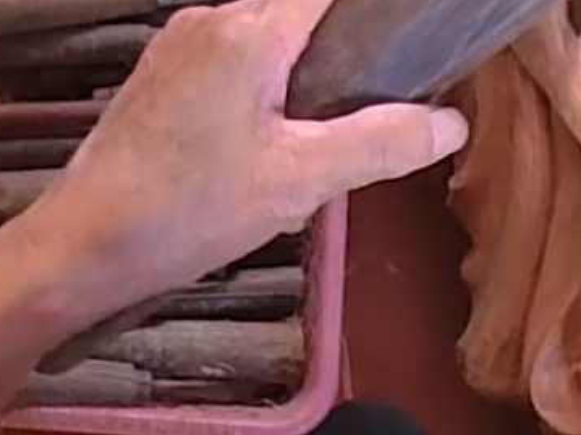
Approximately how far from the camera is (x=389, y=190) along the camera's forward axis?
616mm

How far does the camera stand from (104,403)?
498 millimetres

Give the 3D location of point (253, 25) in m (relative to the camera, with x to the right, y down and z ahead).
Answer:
(-0.011, -0.054, 0.270)

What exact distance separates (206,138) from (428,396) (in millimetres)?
365

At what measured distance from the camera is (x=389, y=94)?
288mm

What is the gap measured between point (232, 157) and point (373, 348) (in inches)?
13.87

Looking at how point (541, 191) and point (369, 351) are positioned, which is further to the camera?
point (369, 351)

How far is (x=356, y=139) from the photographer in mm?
278

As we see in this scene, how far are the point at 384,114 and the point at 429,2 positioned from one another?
3.5cm

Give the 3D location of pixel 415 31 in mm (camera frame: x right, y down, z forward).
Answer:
(36, -55, 284)

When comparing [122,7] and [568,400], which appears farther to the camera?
[122,7]

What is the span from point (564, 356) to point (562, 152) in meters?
0.099

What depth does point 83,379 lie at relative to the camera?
0.496 m

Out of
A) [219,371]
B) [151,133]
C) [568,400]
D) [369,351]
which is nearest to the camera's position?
[151,133]

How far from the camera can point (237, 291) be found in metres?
0.543

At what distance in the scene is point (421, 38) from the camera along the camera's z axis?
0.933 ft

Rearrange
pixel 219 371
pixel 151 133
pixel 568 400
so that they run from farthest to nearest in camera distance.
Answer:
pixel 219 371
pixel 568 400
pixel 151 133

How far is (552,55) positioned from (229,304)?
218mm

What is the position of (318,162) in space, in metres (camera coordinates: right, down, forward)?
(0.008, -0.016, 0.275)

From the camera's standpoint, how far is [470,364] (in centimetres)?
49.4

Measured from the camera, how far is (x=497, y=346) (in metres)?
0.488

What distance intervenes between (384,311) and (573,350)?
161mm

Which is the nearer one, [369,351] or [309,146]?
[309,146]
